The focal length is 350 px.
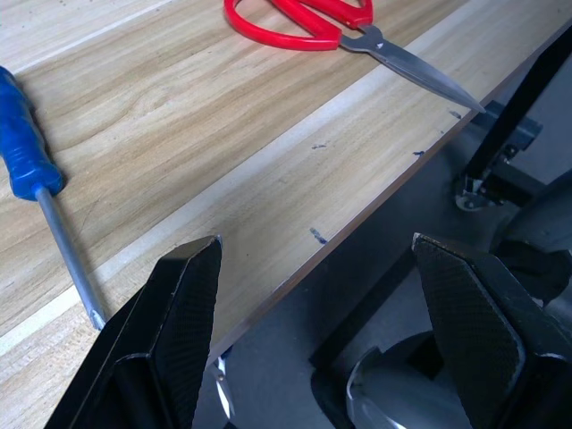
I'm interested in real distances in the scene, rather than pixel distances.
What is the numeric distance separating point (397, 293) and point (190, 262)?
76.4 centimetres

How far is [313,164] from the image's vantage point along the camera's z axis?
179 millimetres

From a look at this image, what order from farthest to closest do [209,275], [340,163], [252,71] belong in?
1. [252,71]
2. [340,163]
3. [209,275]

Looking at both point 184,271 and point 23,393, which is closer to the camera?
point 184,271

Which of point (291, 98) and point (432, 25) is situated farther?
point (432, 25)

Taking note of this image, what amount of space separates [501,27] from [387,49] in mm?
95

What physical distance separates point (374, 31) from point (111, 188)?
181mm

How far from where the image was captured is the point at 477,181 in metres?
0.812

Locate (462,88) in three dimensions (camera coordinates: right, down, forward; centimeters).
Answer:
(10.4, -7.5, 20.6)

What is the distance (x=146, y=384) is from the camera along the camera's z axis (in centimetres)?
6.1

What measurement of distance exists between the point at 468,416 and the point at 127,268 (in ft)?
0.418

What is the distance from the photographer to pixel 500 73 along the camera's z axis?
0.706ft

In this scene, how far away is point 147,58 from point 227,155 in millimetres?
86

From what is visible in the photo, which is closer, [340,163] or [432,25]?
[340,163]

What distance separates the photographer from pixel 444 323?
8.6 centimetres

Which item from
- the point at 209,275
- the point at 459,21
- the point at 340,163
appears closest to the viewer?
the point at 209,275

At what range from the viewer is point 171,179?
0.167 m

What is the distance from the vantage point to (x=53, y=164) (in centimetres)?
15.9

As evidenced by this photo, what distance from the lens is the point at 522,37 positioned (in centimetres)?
23.5

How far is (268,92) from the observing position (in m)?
0.199

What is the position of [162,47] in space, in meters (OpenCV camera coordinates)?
(-0.075, -0.102, 0.211)

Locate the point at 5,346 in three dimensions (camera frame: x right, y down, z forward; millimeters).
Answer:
(-101, 47, 125)
